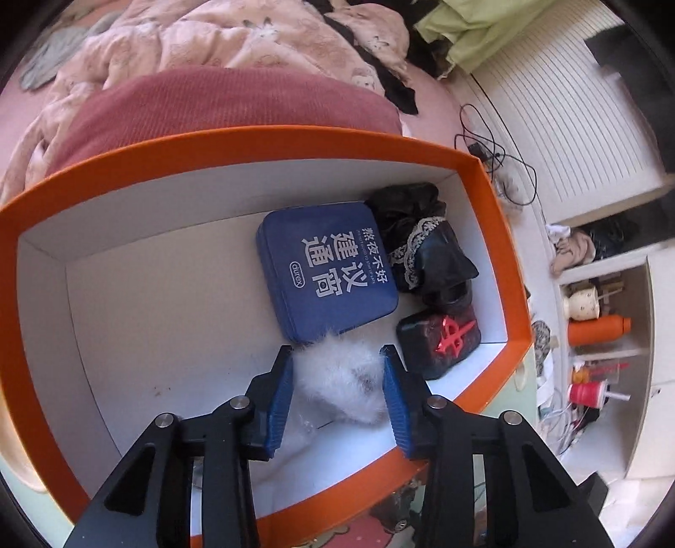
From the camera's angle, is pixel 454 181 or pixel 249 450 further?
pixel 454 181

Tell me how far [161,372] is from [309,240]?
0.10 m

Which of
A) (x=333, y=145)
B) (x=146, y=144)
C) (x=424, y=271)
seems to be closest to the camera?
(x=146, y=144)

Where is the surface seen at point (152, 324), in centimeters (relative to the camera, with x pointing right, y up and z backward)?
(-9.1, -1.9, -10.4)

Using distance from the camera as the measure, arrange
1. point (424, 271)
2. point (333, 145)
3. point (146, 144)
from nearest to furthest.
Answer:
point (146, 144) → point (333, 145) → point (424, 271)

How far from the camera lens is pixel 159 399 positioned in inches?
3.88

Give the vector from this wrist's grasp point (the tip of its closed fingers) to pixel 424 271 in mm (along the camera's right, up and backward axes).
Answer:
(48, 43, -13)

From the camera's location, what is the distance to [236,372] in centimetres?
11.9

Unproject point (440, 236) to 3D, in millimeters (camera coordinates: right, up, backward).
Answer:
(57, 28, -142)

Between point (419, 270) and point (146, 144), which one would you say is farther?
point (419, 270)

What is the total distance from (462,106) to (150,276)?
2.818ft

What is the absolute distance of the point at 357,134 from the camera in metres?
0.10

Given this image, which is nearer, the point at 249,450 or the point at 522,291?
the point at 249,450

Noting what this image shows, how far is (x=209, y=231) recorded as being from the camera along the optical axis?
0.403 ft

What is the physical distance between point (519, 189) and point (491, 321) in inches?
24.17

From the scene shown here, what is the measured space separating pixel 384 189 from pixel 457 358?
0.12m

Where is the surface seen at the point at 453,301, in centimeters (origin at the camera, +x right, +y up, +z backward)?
(6.6, -0.9, -14.5)

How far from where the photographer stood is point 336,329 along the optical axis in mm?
131

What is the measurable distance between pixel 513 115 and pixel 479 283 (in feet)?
2.13

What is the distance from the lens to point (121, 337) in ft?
0.31

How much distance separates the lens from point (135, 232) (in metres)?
0.10

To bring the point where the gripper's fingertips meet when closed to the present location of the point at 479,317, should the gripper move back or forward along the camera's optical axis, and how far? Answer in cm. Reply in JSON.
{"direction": "forward", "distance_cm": 3.5}

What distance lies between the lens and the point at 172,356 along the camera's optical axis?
106 mm

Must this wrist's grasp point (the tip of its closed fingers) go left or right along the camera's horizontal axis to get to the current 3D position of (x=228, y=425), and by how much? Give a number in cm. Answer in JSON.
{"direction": "left", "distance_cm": 3.4}

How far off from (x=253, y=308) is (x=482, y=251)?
14.7 cm

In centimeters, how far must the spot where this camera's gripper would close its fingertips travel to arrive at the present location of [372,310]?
3.0

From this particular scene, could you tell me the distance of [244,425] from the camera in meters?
0.07
